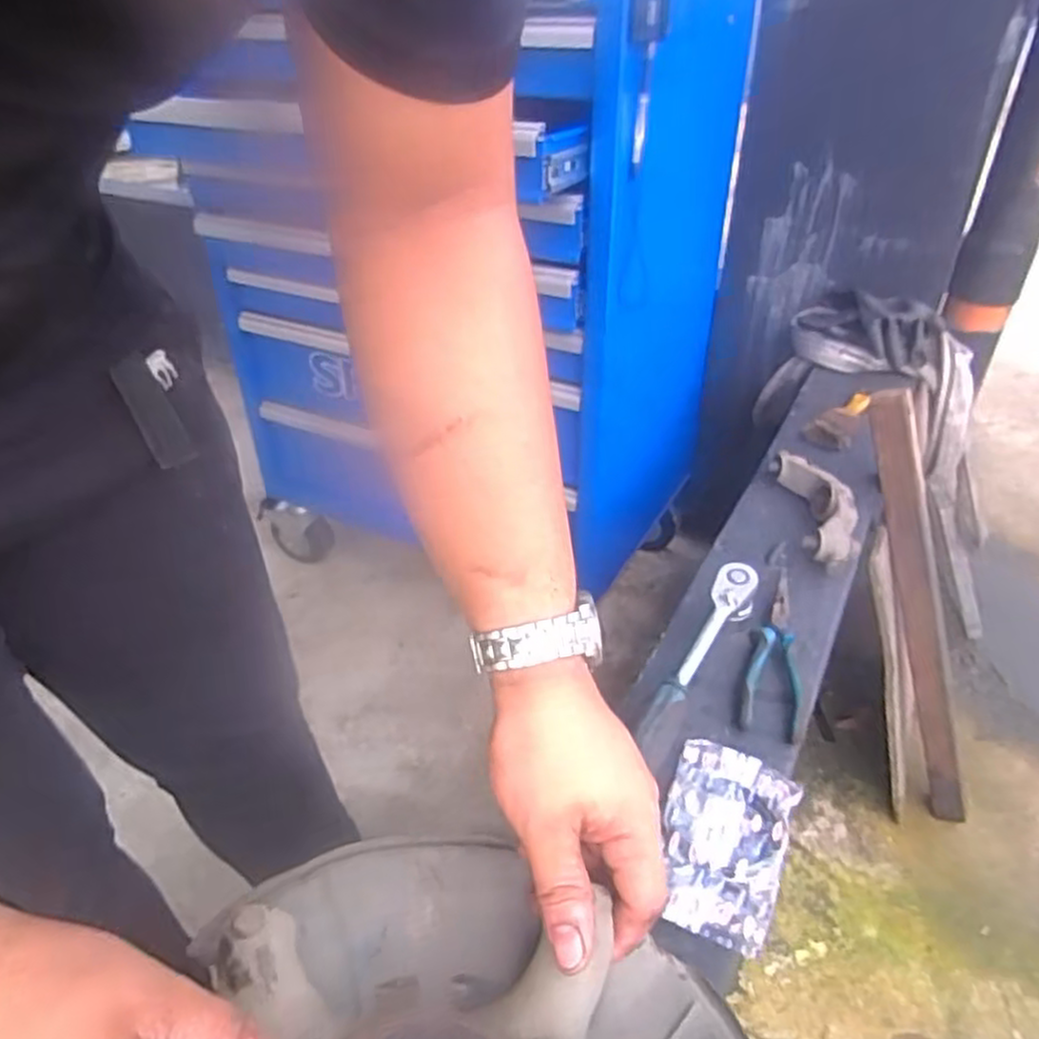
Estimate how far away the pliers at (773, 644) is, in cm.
63.8
